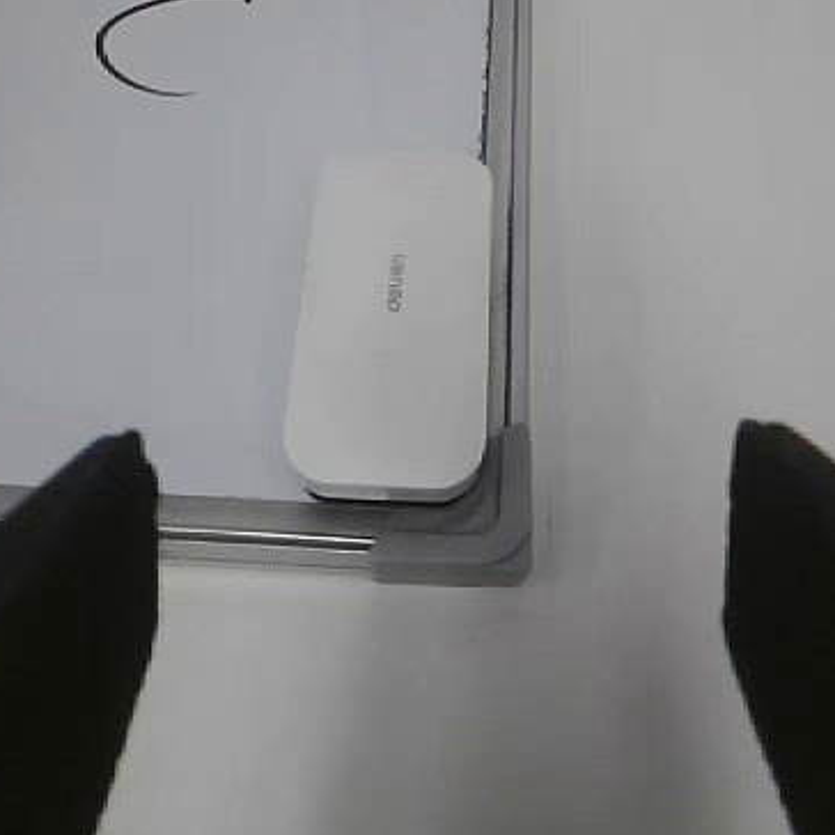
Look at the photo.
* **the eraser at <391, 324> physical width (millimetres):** 61
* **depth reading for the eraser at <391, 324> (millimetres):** 354
